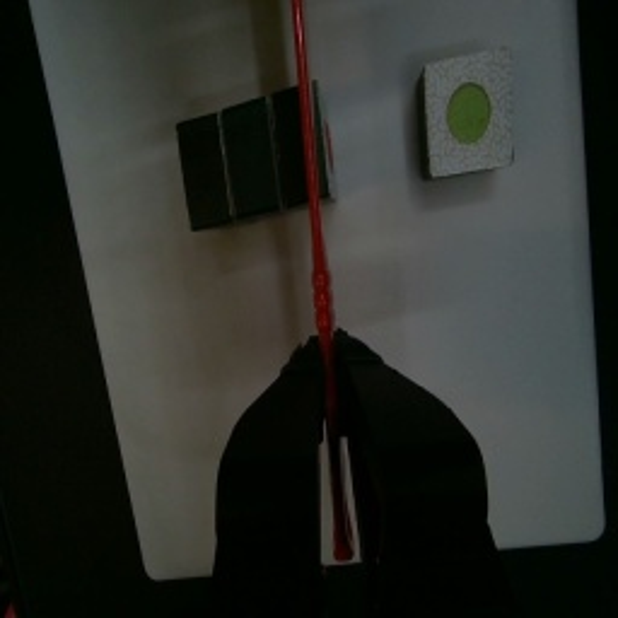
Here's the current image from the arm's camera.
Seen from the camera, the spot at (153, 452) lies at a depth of 236 millimetres.
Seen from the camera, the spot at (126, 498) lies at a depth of 242 millimetres.
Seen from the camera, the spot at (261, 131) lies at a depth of 166 millimetres.
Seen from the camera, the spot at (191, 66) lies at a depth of 205 millimetres.
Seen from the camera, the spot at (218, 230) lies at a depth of 213 millimetres.
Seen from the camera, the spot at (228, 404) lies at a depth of 225 millimetres.
